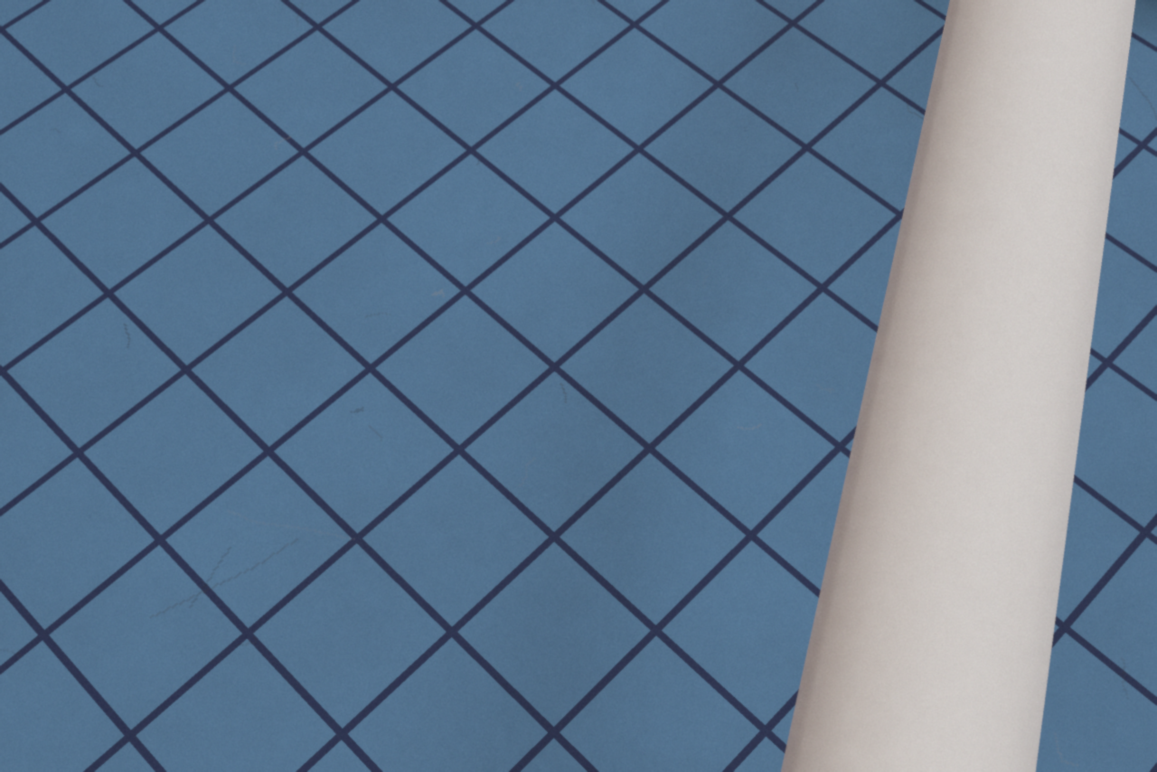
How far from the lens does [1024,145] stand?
119mm

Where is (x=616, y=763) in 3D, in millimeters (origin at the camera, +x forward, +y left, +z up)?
(309, -8, -83)

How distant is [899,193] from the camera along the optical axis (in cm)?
38.6

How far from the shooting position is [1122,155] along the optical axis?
0.392 m

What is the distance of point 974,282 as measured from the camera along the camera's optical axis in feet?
0.369

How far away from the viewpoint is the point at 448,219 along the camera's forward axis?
0.382m

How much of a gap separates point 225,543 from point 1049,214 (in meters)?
0.257

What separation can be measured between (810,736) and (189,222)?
0.317 m

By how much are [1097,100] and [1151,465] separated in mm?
245

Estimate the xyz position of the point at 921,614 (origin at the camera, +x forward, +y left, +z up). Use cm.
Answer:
(9.8, -2.4, -1.6)

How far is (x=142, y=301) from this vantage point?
0.369m

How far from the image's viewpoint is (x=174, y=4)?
1.384 feet

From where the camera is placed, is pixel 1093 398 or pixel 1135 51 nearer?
pixel 1093 398

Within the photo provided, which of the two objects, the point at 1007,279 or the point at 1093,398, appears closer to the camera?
the point at 1007,279

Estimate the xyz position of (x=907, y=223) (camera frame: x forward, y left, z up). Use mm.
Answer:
(123, -29, 14)

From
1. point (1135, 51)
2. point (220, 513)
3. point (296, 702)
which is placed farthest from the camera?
point (1135, 51)

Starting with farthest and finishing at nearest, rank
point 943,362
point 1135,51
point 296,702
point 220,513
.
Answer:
point 1135,51 > point 220,513 > point 296,702 > point 943,362

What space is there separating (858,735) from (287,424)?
27.2 cm

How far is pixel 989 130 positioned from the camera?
12.1 centimetres

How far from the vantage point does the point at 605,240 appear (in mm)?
378

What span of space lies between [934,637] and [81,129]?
0.355m

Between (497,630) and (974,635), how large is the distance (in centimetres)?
23.4
